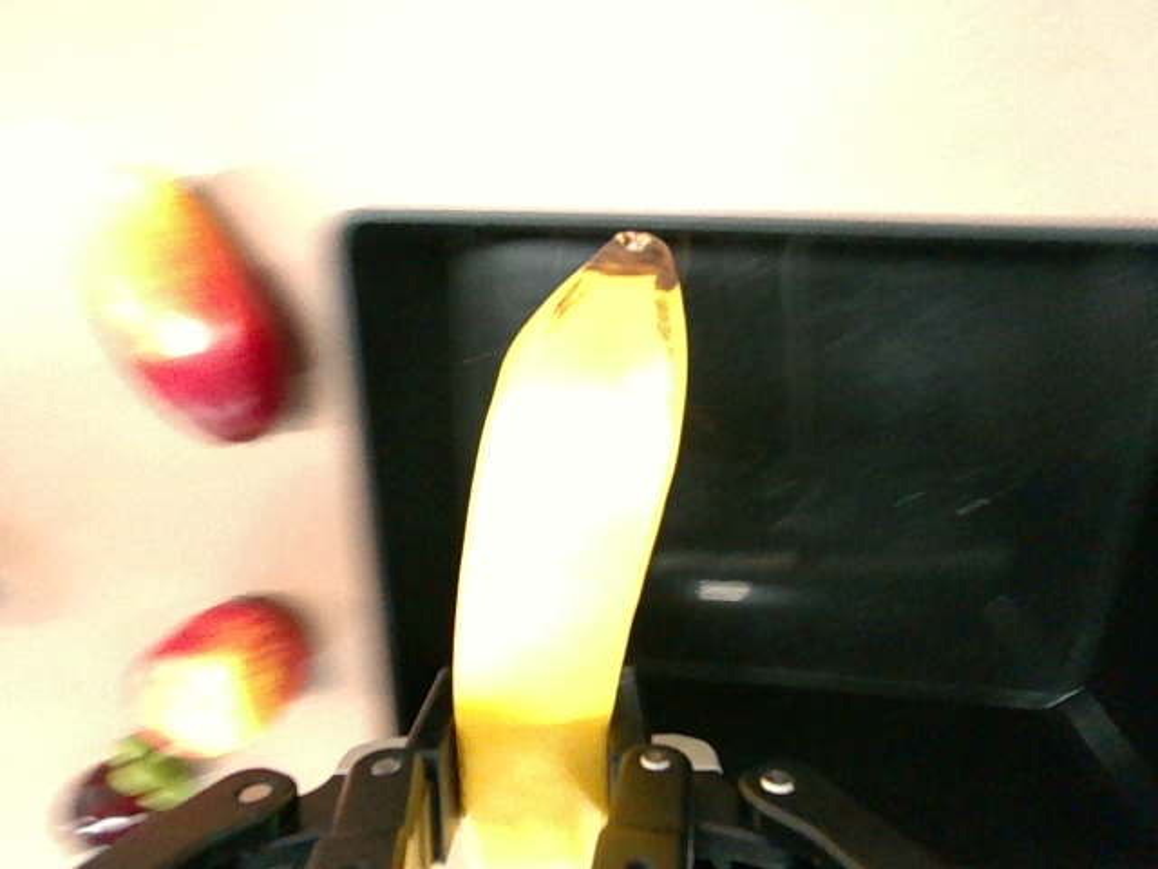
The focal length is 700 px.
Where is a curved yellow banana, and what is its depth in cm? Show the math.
Location: (570, 525)
Edge pixels: (465, 530), (648, 566)
Apparent size = sqrt((648 - 465)^2 + (566 - 530)^2) = 187 px
True size ≈ 3.3 cm
Distance from the camera = focal length * true size / apparent size = 700 * 3.3 / 187 = 12.4 cm
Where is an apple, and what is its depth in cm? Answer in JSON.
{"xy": [227, 670], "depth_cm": 33.9}
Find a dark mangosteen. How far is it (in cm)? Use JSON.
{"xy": [118, 797], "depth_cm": 40.1}
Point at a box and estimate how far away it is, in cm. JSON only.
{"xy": [905, 453], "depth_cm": 31.0}
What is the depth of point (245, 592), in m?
0.391
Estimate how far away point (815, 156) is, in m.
0.274
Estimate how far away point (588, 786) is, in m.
0.133
